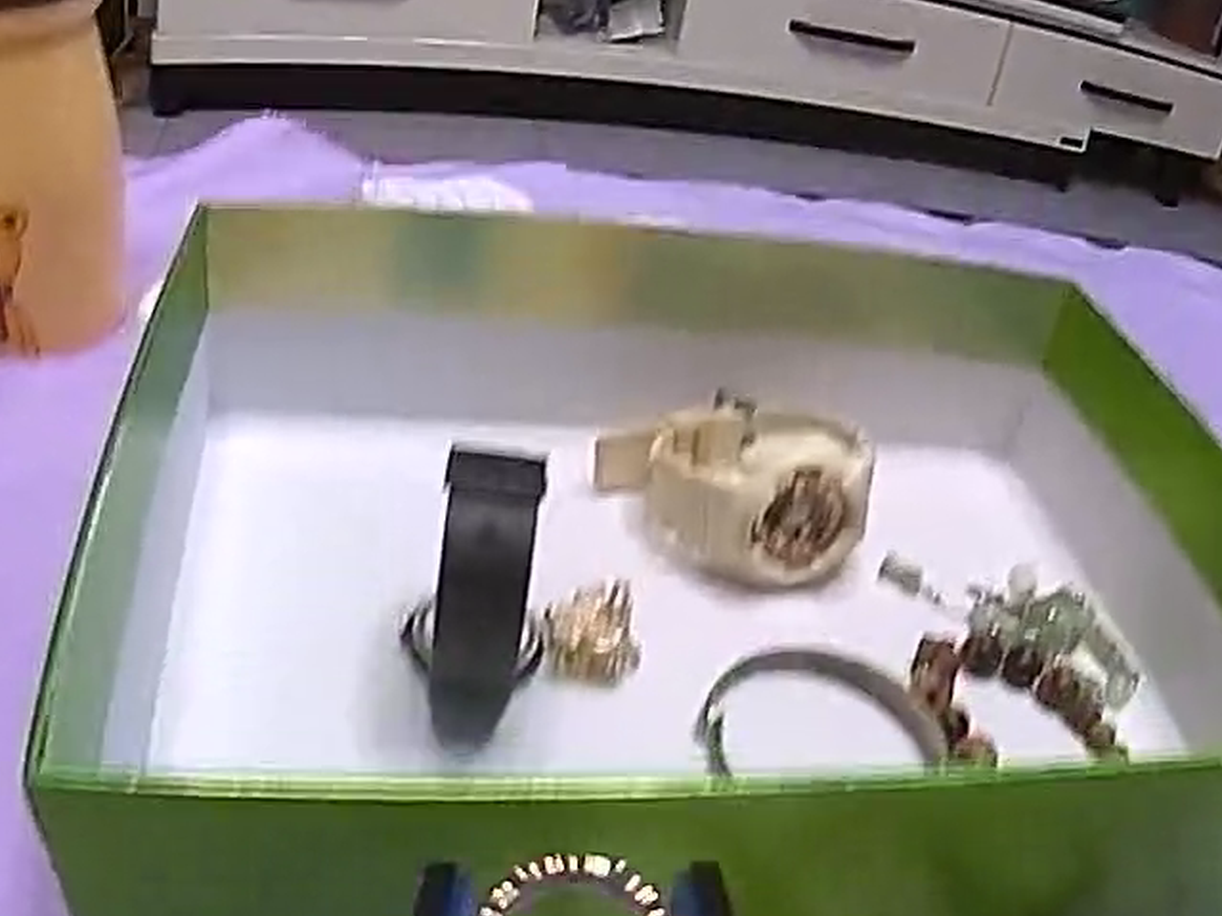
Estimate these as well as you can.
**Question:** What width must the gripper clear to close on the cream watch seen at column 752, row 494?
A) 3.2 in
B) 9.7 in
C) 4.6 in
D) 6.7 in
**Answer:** A)

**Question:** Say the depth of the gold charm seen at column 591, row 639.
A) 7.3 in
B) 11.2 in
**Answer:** B)

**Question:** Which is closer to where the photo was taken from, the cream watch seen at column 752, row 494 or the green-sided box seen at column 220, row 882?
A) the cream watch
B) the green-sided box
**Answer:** B)

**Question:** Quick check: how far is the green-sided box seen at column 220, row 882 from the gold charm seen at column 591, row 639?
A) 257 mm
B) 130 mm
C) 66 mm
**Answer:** B)

